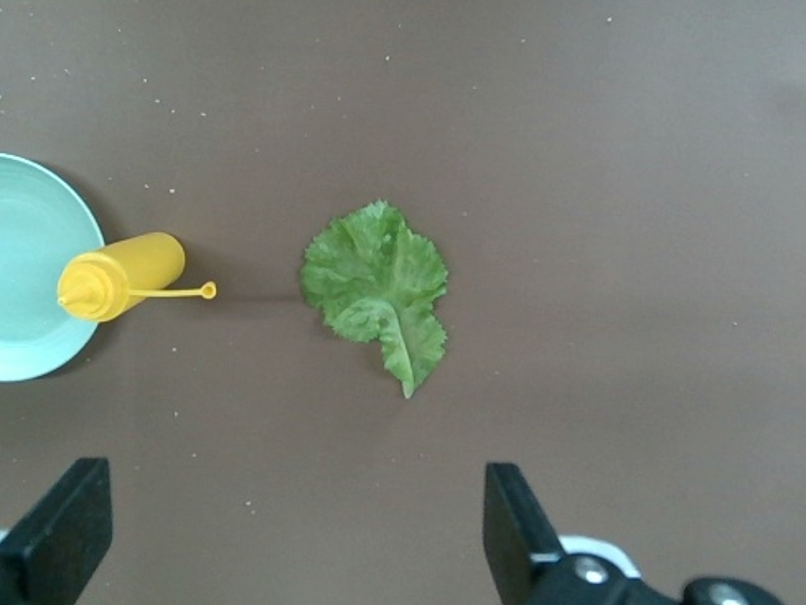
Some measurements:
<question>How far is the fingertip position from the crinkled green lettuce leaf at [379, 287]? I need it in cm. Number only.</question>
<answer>38.9</answer>
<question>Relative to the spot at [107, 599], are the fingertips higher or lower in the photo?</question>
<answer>higher</answer>
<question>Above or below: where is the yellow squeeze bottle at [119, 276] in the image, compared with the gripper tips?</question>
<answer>above</answer>
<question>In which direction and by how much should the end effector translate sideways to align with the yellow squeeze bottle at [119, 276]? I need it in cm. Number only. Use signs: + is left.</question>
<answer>13.3</answer>
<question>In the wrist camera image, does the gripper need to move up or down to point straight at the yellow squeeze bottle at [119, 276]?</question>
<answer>up</answer>
